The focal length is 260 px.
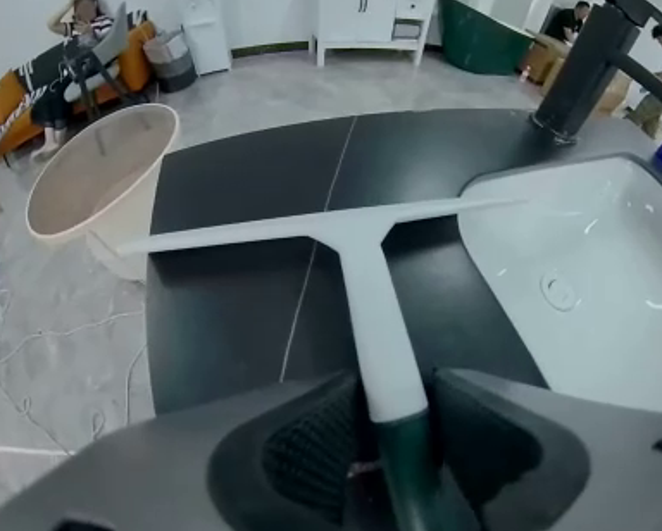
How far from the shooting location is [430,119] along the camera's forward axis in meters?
0.195

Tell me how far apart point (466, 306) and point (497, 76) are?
3.169 m

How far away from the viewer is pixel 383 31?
1.643 m

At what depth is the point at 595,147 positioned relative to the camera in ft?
0.648

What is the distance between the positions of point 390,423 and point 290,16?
277.1 centimetres

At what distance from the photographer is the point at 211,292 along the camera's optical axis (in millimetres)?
110

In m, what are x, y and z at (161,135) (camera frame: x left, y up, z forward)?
(0.690, 0.488, 0.912)

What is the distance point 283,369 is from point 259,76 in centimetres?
229.1

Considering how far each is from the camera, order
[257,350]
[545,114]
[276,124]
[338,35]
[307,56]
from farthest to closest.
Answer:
[307,56] → [338,35] → [276,124] → [545,114] → [257,350]

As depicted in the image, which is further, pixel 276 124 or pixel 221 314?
pixel 276 124

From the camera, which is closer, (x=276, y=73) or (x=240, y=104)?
(x=240, y=104)

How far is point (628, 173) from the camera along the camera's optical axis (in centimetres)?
21.2

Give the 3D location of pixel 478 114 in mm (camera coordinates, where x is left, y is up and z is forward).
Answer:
(-144, 155, 210)

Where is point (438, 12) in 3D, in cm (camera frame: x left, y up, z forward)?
(-87.2, 239.3, 166.8)

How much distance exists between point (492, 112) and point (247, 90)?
195.2 centimetres

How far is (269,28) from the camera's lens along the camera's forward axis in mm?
1798

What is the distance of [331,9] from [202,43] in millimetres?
1014

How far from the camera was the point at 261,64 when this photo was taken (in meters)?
1.871

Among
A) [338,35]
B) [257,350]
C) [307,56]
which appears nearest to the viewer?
[257,350]

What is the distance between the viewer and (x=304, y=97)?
158.2cm

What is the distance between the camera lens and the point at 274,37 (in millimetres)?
1874

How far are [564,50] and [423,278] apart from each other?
347.7 cm

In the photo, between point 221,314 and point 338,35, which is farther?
point 338,35
